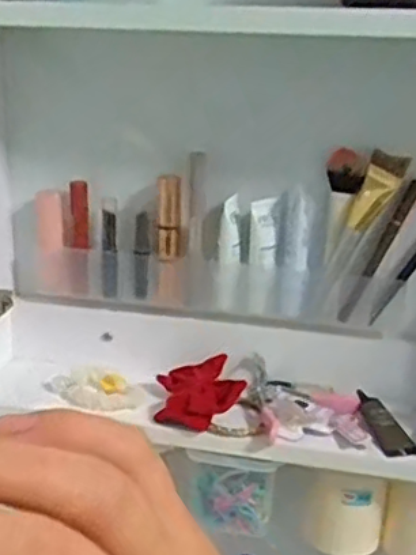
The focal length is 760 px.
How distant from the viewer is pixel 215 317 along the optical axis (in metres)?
0.664

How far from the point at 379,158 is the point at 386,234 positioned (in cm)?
6.5

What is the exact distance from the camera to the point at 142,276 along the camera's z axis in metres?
0.663

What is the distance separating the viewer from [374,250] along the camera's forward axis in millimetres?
641

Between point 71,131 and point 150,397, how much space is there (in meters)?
0.251

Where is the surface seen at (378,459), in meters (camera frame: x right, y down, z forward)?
(0.131, 0.140, 0.583)

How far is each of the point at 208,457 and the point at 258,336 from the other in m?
0.122

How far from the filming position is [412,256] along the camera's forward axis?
2.090 ft

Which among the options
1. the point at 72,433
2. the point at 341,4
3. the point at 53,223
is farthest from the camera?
the point at 53,223

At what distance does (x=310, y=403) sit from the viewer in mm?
622

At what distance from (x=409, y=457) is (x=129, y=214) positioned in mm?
301

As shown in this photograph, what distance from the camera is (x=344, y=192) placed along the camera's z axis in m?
0.625

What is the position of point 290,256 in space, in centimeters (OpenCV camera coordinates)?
(6.7, -1.6, 64.0)

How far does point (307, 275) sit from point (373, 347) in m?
0.083

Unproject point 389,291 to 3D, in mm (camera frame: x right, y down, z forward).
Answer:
(151, 13, 651)

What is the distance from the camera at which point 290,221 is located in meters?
0.647

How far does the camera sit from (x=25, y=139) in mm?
693

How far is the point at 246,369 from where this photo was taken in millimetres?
680

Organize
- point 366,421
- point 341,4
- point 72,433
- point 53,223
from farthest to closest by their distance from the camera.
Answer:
point 53,223
point 366,421
point 341,4
point 72,433

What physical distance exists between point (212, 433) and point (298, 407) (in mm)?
71

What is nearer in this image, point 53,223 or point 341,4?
point 341,4

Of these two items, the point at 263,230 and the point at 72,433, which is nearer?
the point at 72,433

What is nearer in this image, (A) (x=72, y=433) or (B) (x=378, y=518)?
(A) (x=72, y=433)
